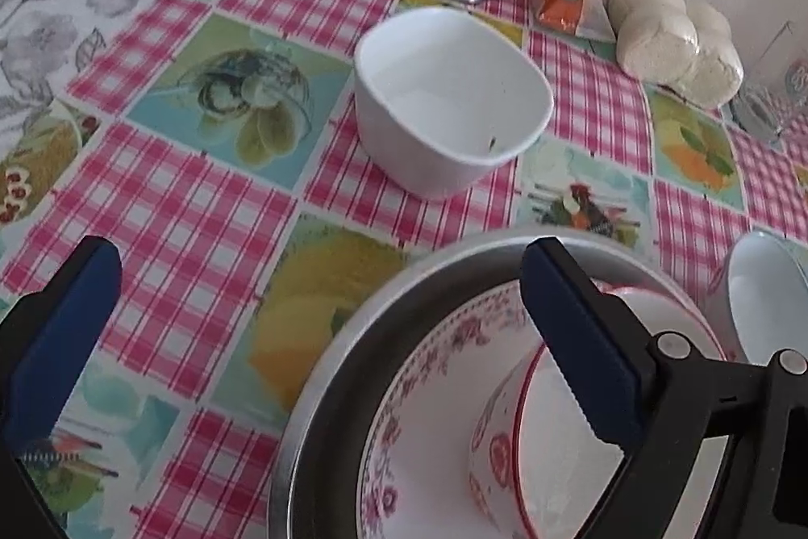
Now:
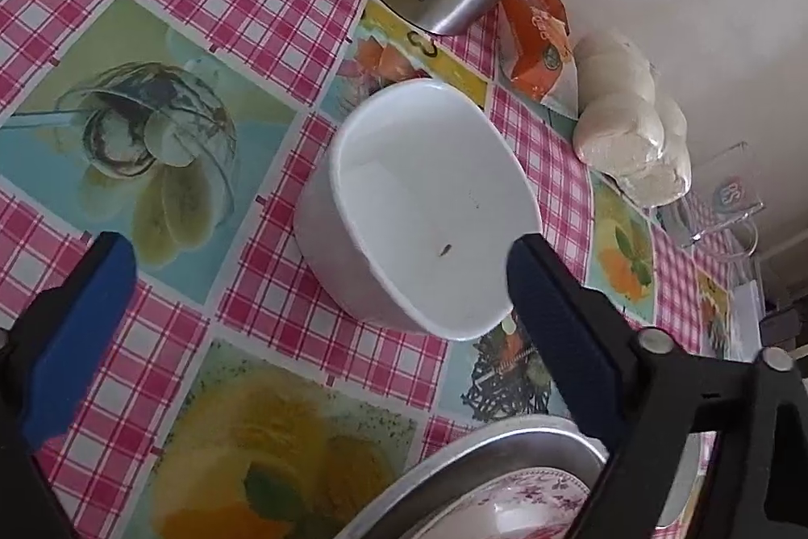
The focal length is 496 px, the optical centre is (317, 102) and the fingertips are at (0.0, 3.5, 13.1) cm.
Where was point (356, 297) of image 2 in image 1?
[414, 176]
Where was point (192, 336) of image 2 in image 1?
[284, 211]
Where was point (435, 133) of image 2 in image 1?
[449, 46]
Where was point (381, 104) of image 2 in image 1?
[390, 26]
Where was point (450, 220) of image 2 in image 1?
[488, 117]
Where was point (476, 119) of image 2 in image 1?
[483, 30]
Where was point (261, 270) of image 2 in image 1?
[337, 167]
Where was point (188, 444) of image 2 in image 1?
[282, 293]
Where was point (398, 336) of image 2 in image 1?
[461, 209]
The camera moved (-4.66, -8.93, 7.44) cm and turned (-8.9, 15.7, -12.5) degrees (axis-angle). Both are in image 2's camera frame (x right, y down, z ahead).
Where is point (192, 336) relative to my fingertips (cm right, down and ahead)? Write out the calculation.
In image 1: (284, 211)
Lens distortion: too large to triangulate
Depth ≈ 18.1 cm
Right of the camera ≈ -5.1 cm
Down from the camera ≈ 9.5 cm
Offset = (right, down, depth) - fingertips = (-5.1, 9.5, 18.1) - (0.0, 3.5, 13.1) = (-5.1, 6.0, 5.0) cm
Between the fingers? no
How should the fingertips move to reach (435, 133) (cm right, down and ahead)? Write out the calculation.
In image 1: (449, 46)
Lens distortion: small
Corrected for the turn = (449, 46) rotated by (8.9, -15.7, 12.5) degrees = (330, -15)
Disparity in y = -15 - 133 = -148 px
Pixels from centre = -15 - 102 = -117 px
Depth = (focal length × move down - pixels from centre × move ahead) / disparity = (496 × (-8.93) - (-117) × 7.44) / (-148) = (-4429.28 - (-870.48)) / (-148) = -3558.8 / (-148) = 24.0 cm
Right of the camera ≈ 5.9 cm
Down from the camera ≈ 1.5 cm
Offset = (right, down, depth) - fingertips = (5.9, 1.5, 24.0) - (0.0, 3.5, 13.1) = (5.9, -2.0, 10.9) cm
Between the fingers? no
